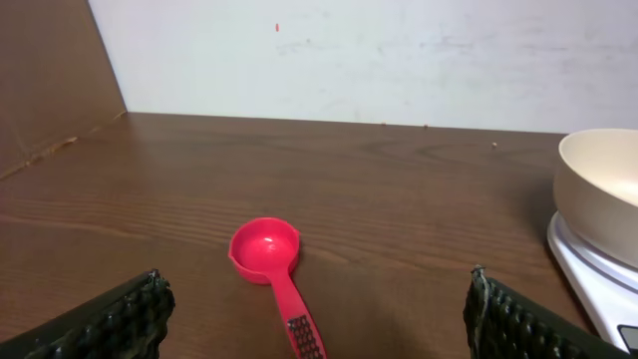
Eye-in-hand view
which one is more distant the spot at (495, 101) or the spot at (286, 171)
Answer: the spot at (495, 101)
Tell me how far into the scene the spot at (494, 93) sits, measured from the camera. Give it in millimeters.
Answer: 546 mm
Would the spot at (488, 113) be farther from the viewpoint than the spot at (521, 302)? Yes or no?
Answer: yes
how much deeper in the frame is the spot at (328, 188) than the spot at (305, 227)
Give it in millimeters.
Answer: 65 mm
